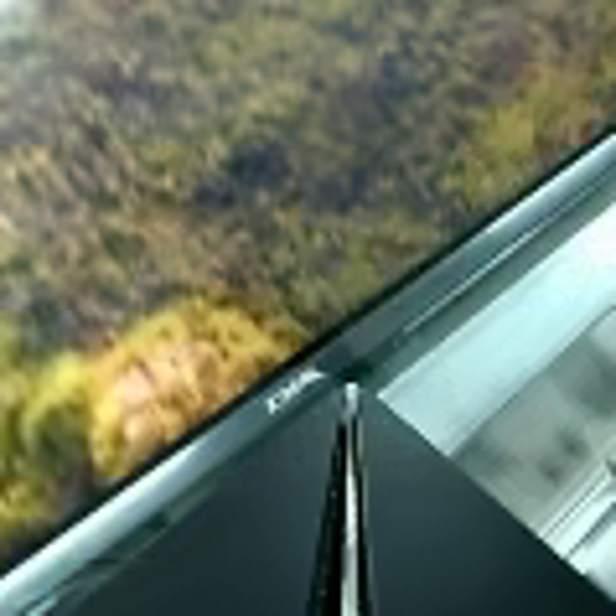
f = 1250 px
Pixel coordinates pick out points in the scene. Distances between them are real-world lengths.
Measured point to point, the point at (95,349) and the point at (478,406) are 7.0 inches apart.
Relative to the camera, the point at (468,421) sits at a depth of 20.7 inches.
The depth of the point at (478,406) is 20.8 inches.
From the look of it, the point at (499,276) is 21.8 inches from the camera.
